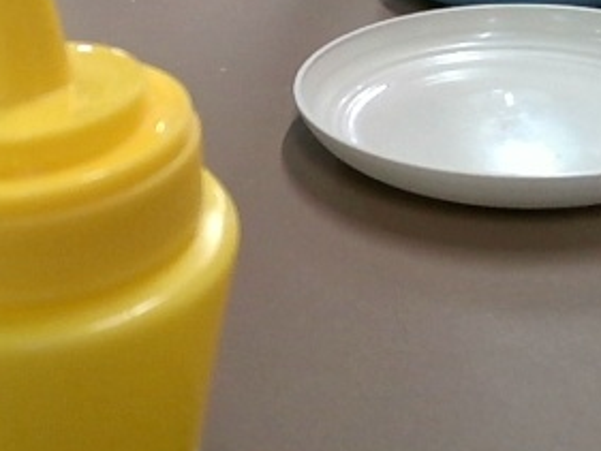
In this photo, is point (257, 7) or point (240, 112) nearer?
point (240, 112)

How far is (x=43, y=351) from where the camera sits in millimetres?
81

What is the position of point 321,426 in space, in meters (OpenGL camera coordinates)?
(0.005, -0.058, -0.254)

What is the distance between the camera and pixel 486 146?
38.4cm

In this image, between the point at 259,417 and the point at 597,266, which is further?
the point at 597,266

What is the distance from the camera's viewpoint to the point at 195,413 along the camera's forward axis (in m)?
0.102

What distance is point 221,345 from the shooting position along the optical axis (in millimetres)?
285

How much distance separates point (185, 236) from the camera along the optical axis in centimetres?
8.9

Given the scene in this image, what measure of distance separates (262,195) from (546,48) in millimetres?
196

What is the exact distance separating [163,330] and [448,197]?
26.3cm

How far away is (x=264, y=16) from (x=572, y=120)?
0.251 m

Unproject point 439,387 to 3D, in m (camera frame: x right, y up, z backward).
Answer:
(0.041, -0.048, -0.266)

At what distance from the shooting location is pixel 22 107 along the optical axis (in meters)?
0.079

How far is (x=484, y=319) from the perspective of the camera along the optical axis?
29.2 centimetres

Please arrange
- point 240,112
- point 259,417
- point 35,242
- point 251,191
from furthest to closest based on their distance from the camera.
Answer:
point 240,112
point 251,191
point 259,417
point 35,242

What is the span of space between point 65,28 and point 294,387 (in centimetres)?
41.1

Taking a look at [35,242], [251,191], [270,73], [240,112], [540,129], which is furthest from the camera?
[270,73]

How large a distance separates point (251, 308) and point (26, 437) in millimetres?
215

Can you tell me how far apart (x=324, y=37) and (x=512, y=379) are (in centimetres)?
31.5

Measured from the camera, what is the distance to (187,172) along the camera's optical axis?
8.7 centimetres

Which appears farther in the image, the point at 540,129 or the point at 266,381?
the point at 540,129

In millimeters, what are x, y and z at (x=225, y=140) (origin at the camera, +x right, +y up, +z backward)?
(-38, 43, -416)

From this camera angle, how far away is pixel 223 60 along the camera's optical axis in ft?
1.674
